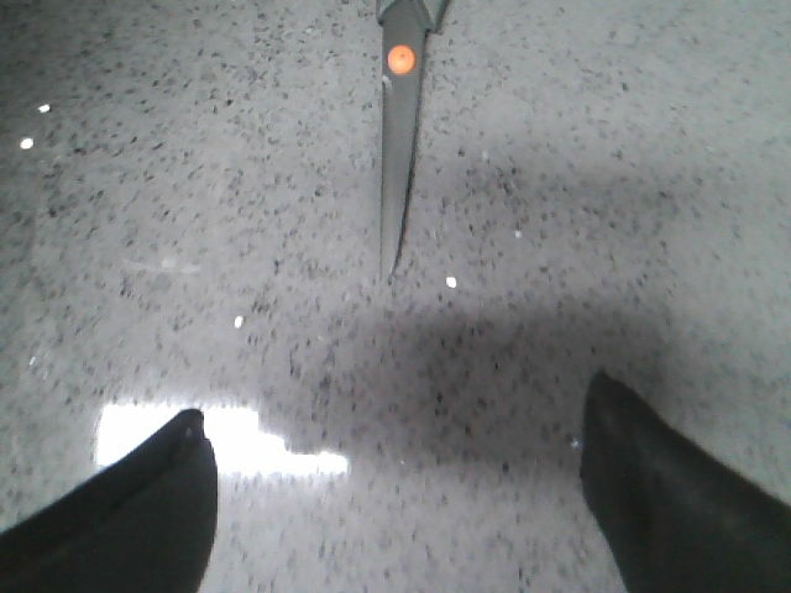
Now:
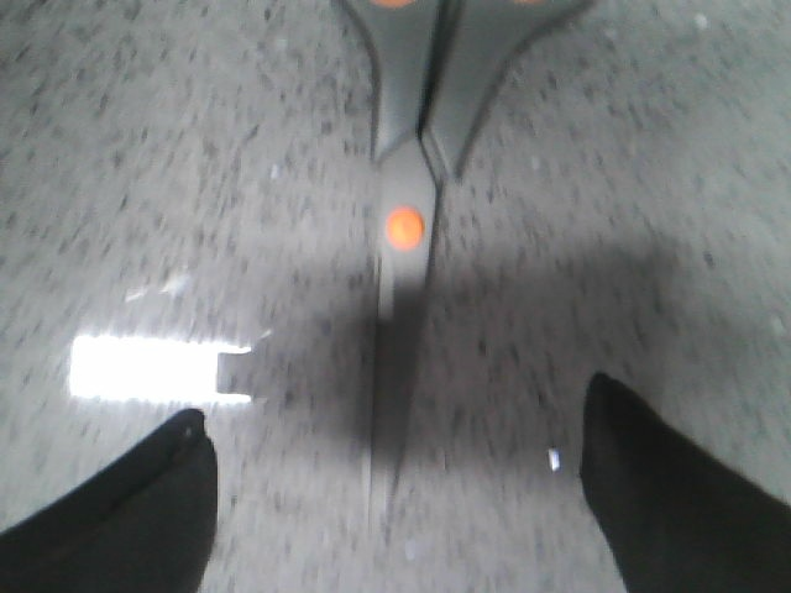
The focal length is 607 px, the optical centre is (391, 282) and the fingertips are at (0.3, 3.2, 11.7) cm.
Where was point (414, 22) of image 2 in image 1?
out of view
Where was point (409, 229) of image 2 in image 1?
[405, 60]
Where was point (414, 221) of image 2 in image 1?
[408, 54]
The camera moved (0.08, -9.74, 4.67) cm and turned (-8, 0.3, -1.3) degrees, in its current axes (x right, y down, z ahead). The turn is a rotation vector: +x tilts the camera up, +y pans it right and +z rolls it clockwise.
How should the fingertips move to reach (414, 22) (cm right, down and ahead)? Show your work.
Match in image 1: out of view, so can't triangulate
Depth ≈ 15.7 cm
Right of the camera = (x − centre x) × depth / focal length = (414 − 391) × 15.7 / 607 = 0.6 cm
Down from the camera = (y − centre y) × depth / focal length = (22 − 282) × 15.7 / 607 = -6.7 cm
From the fingertips = (right, down, depth) − fingertips = (0.6, -6.7, 15.7) − (0.3, 3.2, 11.7) = (0.3, -9.9, 4.0) cm
Is that point where the fingertips would close? no
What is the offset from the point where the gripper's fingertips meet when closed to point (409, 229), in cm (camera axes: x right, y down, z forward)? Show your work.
Match in image 1: (405, 60)
Lens distortion: small
With the camera's turn undone = (405, 60) rotated by (8, -0.3, 1.3) degrees = (409, -42)
Parallax in y = -42 − 229 = -271 px
Pixels from centre = -42 − 282 = -324 px
Depth = (focal length × move down − pixels from centre × move ahead) / parallax = (607 × (-9.74) − (-324) × 4.67) / (-271) = (-5912.18 − (-1513.08)) / (-271) = -4399.1 / (-271) = 16.2 cm
Right of the camera = (x − centre x) × depth / focal length = (409 − 391) × 16.2 / 607 = 0.5 cm
Down from the camera = (y − centre y) × depth / focal length = (229 − 282) × 16.2 / 607 = -1.4 cm
From the fingertips = (right, down, depth) − fingertips = (0.5, -1.4, 16.2) − (0.3, 3.2, 11.7) = (0.2, -4.6, 4.5) cm
Is that point where the fingertips would close? no
